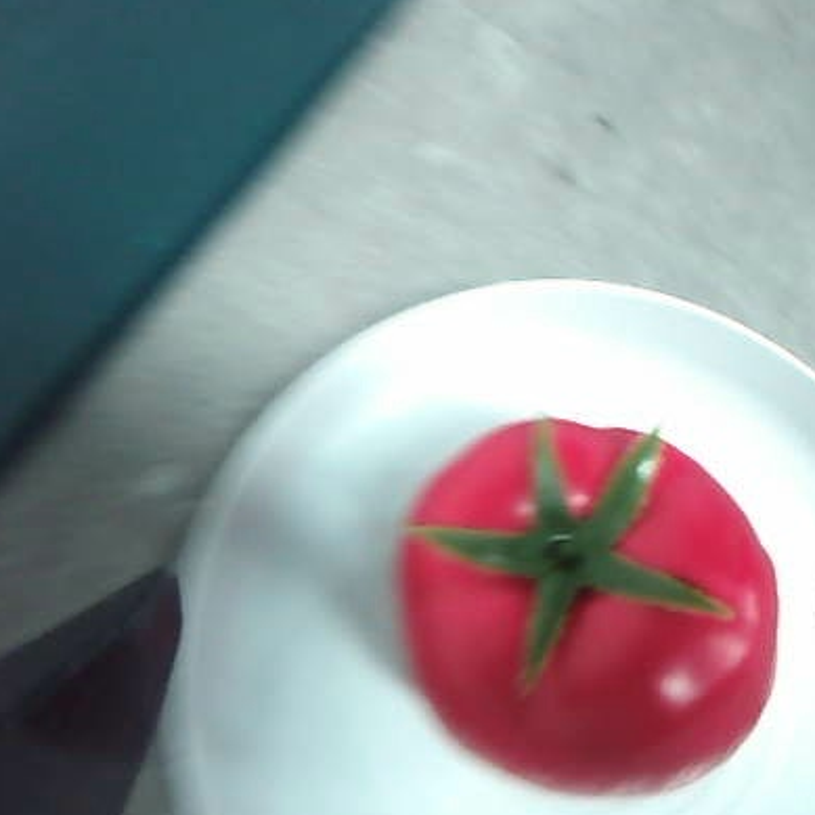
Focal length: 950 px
<question>How should the TCP move vertically in its camera image, up or down, to point straight at the tomato located at (x=585, y=604)?</question>
<answer>Down</answer>
<question>What distance is the plate located at (x=325, y=468) from the robot's fingertips?</question>
<answer>Roughly 0.135 metres</answer>
<question>how far is the tomato located at (x=585, y=604) off the gripper centerline, left or right?</question>
<answer>0.013 metres to the right</answer>
<question>I need the approach-axis distance from the fingertips to the tomato located at (x=585, y=604).</question>
<answer>Roughly 0.045 metres</answer>
